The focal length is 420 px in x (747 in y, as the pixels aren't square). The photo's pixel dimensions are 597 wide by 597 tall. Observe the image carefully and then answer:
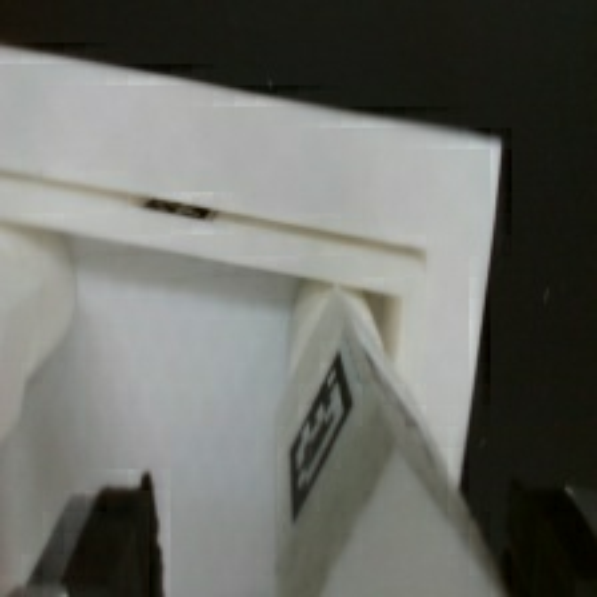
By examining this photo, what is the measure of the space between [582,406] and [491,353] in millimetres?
42

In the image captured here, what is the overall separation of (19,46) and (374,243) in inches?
5.14

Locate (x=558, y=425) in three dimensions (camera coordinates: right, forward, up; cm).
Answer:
(10.7, 17.6, -3.1)

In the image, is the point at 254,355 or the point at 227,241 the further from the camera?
the point at 254,355

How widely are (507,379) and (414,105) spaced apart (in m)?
0.075

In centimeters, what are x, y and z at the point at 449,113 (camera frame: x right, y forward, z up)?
(5.4, 15.6, 3.8)

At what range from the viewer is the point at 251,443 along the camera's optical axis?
172 mm

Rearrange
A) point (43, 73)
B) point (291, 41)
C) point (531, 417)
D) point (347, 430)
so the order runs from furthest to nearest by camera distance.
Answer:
point (531, 417) → point (291, 41) → point (43, 73) → point (347, 430)

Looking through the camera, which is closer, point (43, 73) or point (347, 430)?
point (347, 430)

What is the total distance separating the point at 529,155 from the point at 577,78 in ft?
0.073

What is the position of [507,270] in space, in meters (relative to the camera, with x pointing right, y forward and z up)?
(0.080, 0.166, 0.005)

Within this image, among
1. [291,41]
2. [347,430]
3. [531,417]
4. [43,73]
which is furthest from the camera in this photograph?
[531,417]

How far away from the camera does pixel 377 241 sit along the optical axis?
13.4 centimetres

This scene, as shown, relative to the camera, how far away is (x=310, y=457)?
97mm

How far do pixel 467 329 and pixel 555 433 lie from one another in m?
0.070

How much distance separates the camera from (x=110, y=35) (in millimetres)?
149

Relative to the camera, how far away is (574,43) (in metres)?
0.153

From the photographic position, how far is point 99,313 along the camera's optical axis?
163 mm

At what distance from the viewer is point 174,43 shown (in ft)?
0.493

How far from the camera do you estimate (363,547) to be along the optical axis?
70 millimetres

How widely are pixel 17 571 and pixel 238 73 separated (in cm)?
15.0

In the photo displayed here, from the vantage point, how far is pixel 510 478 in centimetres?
18.0
